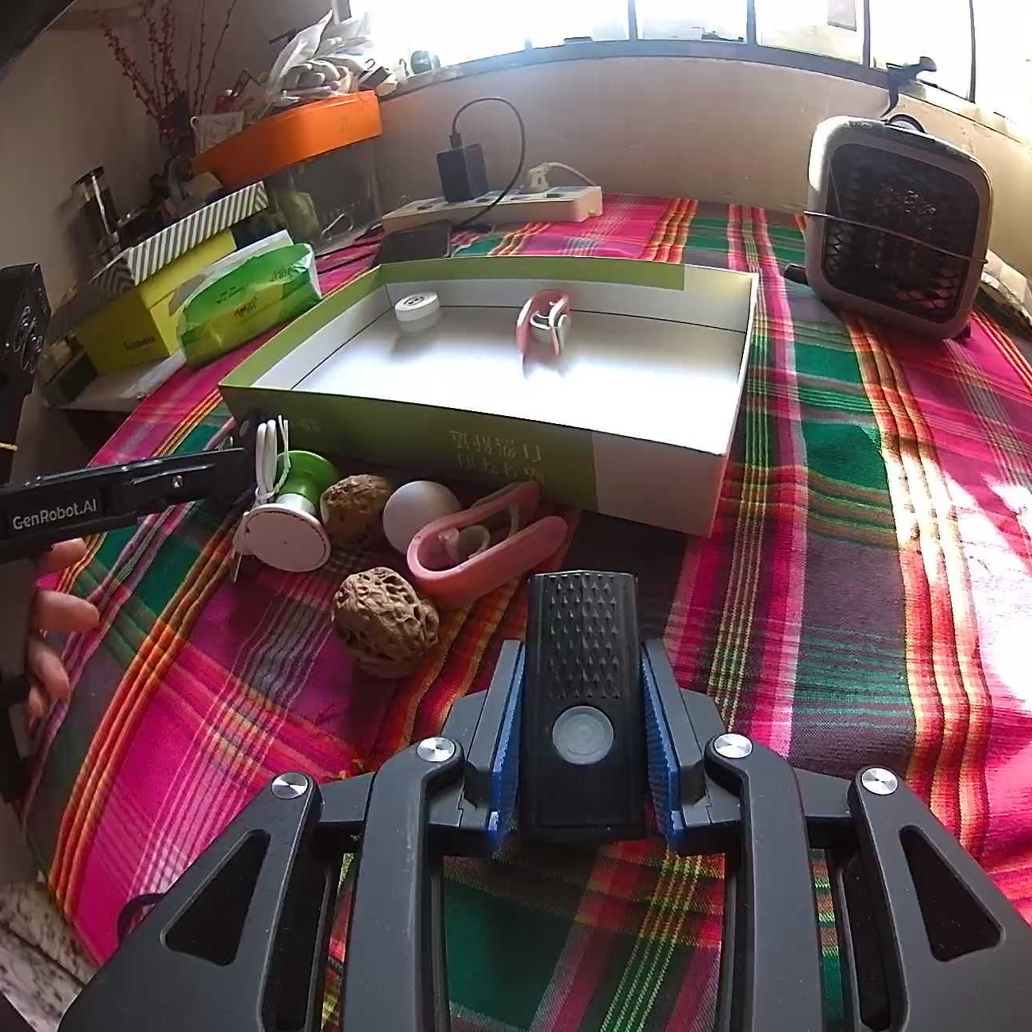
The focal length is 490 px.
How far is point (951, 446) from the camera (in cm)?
17.4
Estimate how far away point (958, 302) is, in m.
0.201
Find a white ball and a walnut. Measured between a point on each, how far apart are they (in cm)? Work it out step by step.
White ball: at (419, 503), depth ≈ 14.5 cm
Walnut: at (383, 621), depth ≈ 11.4 cm
Offset in the image plane ≈ 3.1 cm
Depth offset = 14.5 - 11.4 = 3.1 cm
Distance = sqrt(offset in the image plane^2 + depth offset^2) = sqrt(3.1^2 + 3.1^2) = 4.4 cm
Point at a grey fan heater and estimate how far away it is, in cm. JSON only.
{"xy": [899, 202], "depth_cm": 18.5}
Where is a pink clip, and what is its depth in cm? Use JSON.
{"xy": [454, 560], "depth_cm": 14.1}
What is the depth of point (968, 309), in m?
0.203
